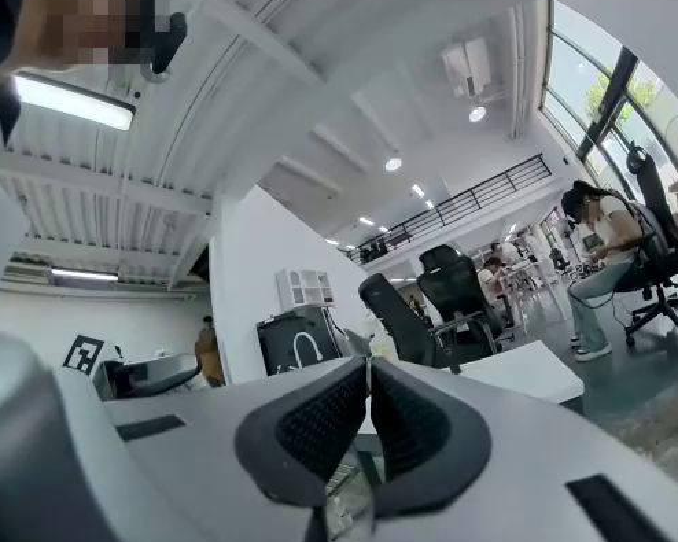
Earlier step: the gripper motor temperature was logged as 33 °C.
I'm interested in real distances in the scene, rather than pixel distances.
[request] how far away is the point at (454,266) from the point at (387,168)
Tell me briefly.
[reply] 5.27m
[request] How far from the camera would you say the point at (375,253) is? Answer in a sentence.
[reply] I'd estimate 7.28m.
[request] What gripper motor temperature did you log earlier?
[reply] The gripper motor temperature I logged was 33 °C.
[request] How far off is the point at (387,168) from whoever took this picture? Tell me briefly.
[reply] Estimated at 5.56m.
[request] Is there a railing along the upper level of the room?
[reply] Yes, a railing runs along the upper level.
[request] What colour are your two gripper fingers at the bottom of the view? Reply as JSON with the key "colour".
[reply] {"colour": "black"}
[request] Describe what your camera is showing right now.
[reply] My gripper is in the foreground of a bright, high-ceilinged workspace with office chairs, several people and large windows on the right.
